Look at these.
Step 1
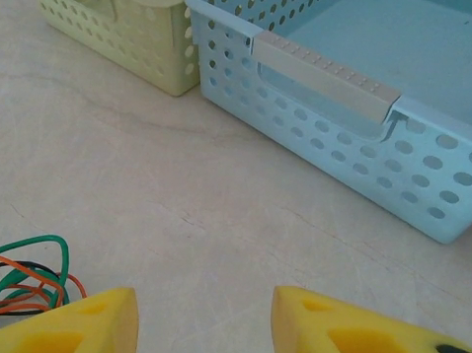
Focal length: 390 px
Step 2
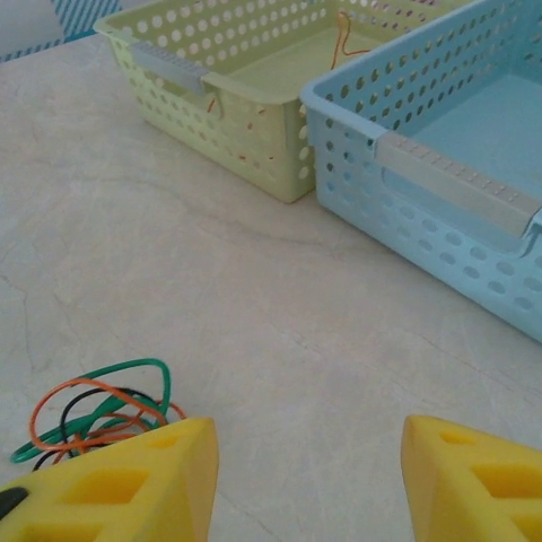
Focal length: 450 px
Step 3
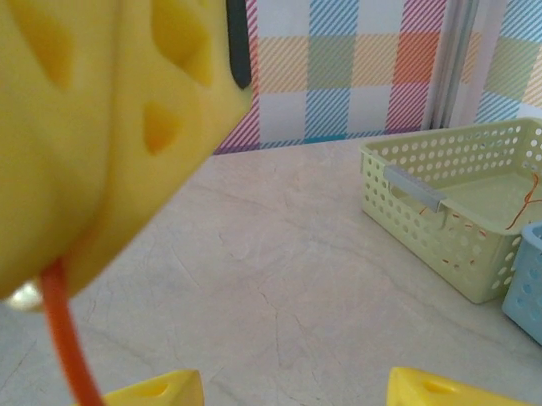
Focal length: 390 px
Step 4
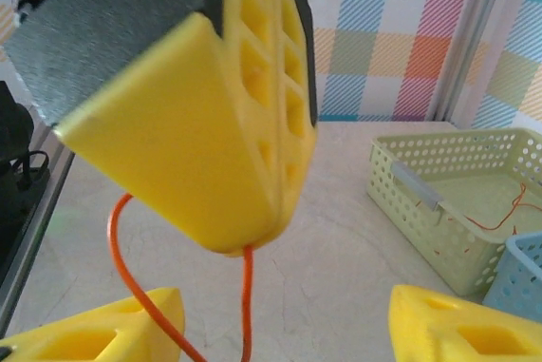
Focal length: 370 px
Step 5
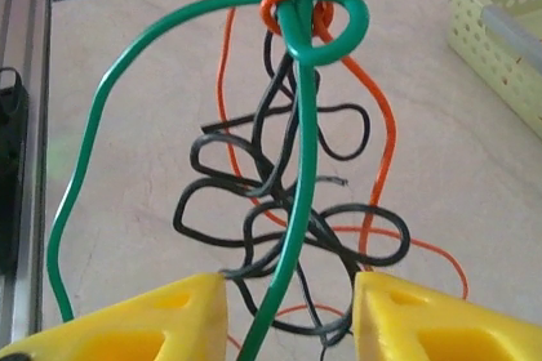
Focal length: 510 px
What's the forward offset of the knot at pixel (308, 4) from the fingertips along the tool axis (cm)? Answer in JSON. {"result_cm": 1.7}
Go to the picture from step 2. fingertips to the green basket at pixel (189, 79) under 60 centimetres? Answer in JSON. {"result": true}
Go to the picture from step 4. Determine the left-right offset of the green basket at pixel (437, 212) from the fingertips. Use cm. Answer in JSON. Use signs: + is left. {"left_cm": -15.8}
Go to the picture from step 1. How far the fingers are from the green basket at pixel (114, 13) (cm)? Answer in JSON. {"result_cm": 24.6}
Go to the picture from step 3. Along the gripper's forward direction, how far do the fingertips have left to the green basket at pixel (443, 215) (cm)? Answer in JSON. {"result_cm": 25.2}
